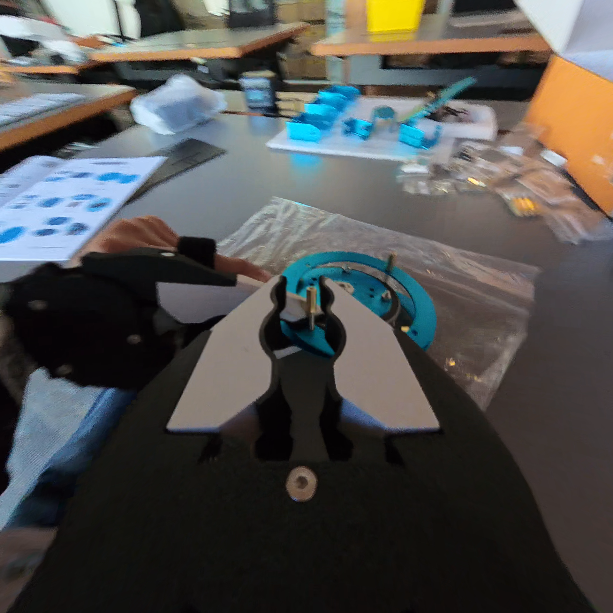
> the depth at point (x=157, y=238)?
About 17.7 cm
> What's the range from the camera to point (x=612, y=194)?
About 27.3 cm
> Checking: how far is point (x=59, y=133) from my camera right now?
About 82.2 cm
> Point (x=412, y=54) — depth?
About 107.1 cm
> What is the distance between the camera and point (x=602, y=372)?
About 18.2 cm
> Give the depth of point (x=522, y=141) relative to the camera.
About 38.2 cm
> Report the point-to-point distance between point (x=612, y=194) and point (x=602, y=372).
About 22.1 cm
